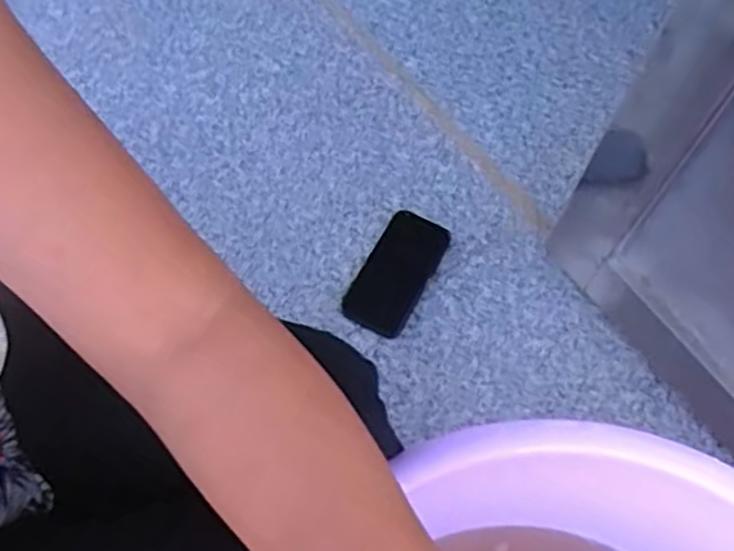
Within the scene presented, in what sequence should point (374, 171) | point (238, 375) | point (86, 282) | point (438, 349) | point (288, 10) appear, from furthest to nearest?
point (288, 10) → point (374, 171) → point (438, 349) → point (238, 375) → point (86, 282)

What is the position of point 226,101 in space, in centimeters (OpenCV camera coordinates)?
(-18.2, -22.7, 96.2)

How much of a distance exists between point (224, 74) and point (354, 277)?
34.1 centimetres

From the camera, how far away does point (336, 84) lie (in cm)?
98.7

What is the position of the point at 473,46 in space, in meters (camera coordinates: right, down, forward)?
(0.148, -0.316, 1.011)

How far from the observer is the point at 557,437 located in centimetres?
59.3

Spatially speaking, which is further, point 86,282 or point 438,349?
point 438,349

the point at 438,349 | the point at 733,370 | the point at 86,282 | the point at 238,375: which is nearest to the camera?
the point at 86,282

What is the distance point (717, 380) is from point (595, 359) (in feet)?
0.444

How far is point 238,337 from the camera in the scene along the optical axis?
0.321 meters

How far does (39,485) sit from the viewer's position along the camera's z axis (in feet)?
1.384

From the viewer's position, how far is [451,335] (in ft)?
2.748

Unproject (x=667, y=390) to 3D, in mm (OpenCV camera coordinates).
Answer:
(339, 130, 816)

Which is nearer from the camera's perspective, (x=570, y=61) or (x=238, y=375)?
(x=238, y=375)

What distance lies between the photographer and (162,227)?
0.308 m

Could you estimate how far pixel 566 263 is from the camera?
2.784ft

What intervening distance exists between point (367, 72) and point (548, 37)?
0.864 ft

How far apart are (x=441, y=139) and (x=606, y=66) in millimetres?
265

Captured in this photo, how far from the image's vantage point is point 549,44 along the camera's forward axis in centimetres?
101.7

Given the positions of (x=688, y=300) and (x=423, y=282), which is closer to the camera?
(x=688, y=300)

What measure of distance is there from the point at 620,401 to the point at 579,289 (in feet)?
0.449

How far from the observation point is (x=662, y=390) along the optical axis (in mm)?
819

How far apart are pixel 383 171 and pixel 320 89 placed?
0.496 feet
